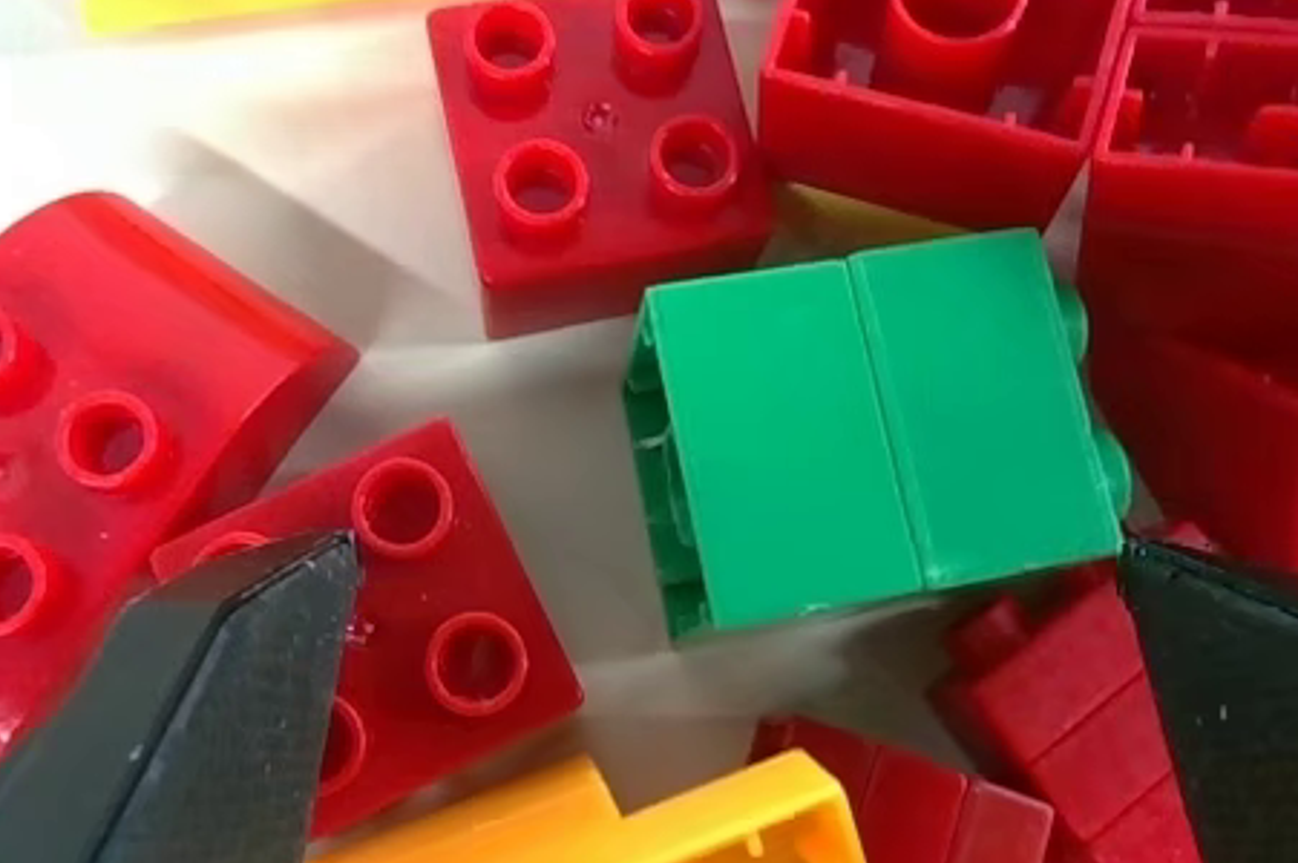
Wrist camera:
Can you estimate how wide the green block @ [1017, 484] actually is?
2 cm

How long is the green block @ [1017, 484] please?
a: 2 cm b: 3 cm c: 1 cm d: 6 cm
b

depth of the green block @ [1017, 484]
a: 10 cm b: 22 cm c: 2 cm d: 5 cm
a

